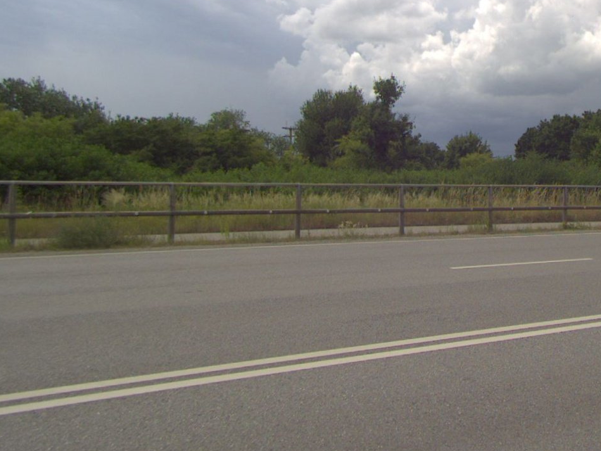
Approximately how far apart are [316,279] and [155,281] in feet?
6.53

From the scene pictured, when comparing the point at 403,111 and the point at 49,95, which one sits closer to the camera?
the point at 403,111

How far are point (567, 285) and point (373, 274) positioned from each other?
2610 mm

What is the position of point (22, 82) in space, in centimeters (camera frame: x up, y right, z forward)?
(981, -1903, 4792)

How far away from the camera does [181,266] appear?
9591mm

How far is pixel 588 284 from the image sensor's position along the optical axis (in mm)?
7544

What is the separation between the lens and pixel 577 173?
27.8 m

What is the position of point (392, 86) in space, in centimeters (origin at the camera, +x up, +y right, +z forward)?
(890, 615, 4088)

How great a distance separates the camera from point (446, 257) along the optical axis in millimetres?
10096

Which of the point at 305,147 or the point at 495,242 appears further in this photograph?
the point at 305,147

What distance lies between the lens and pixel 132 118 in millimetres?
37460

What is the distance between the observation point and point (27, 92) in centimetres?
4732

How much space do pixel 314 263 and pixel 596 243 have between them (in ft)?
20.1

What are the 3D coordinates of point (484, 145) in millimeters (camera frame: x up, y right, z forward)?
(8650, 20687, 67952)

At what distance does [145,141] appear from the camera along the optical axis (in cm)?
3728

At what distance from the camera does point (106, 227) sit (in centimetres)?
1309

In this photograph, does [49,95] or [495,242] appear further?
[49,95]

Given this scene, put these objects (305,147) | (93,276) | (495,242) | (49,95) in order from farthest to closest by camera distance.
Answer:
(305,147), (49,95), (495,242), (93,276)

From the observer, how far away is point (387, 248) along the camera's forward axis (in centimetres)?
1127

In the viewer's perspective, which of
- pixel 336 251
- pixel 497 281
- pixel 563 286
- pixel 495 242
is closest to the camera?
pixel 563 286

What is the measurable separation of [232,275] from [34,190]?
13087 millimetres

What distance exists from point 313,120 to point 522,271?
2067 inches

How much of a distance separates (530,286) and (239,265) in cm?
426
